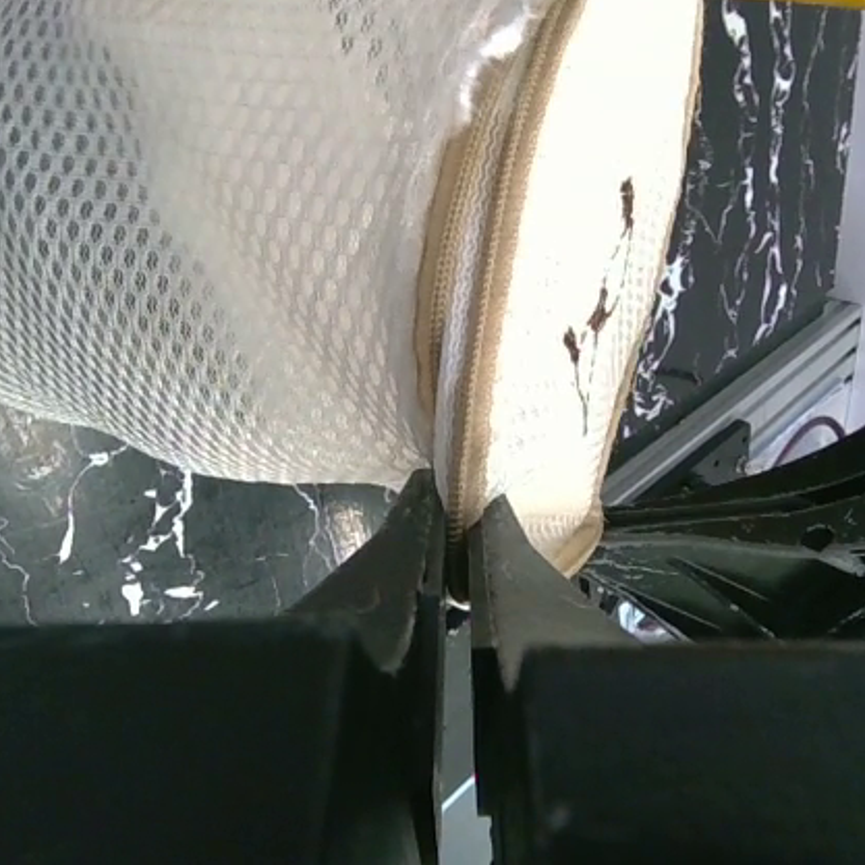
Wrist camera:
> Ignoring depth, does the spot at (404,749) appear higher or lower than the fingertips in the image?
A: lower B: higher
A
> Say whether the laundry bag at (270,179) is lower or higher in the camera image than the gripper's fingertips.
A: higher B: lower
A
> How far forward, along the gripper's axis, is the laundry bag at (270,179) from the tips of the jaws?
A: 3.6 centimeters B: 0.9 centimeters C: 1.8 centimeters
A
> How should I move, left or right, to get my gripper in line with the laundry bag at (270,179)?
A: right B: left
B
